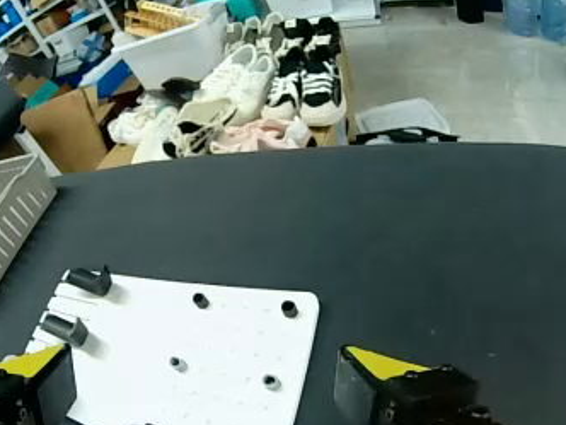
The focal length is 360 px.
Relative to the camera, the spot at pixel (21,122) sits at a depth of 124 cm.
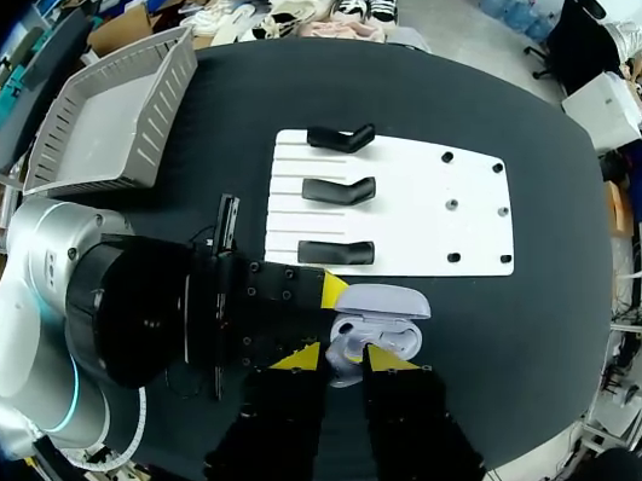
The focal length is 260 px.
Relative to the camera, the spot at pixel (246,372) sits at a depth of 25 cm.
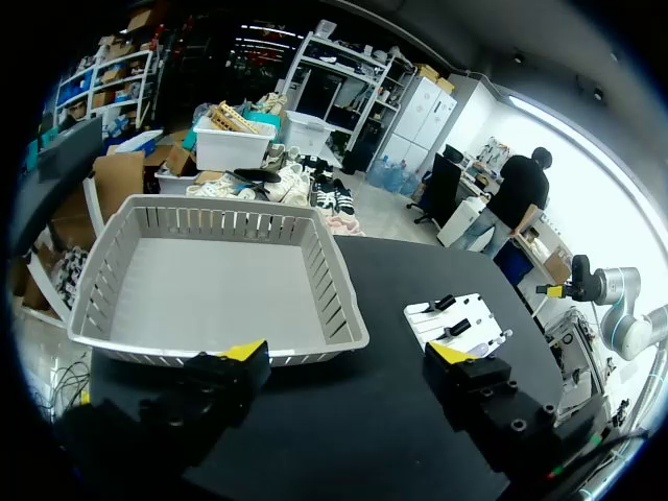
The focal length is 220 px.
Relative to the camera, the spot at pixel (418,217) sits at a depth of 289 cm.
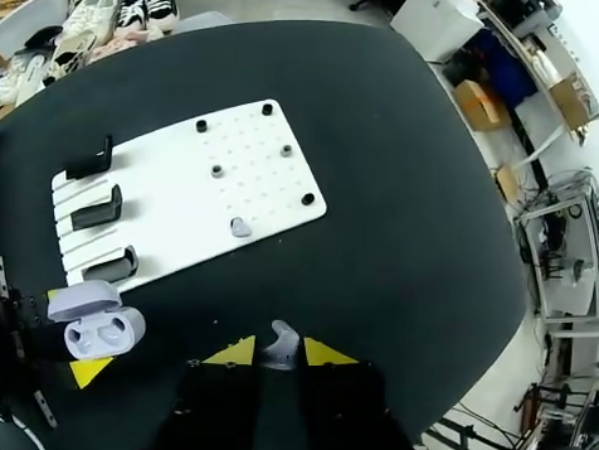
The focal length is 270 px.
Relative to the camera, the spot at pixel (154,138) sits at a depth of 26 cm.
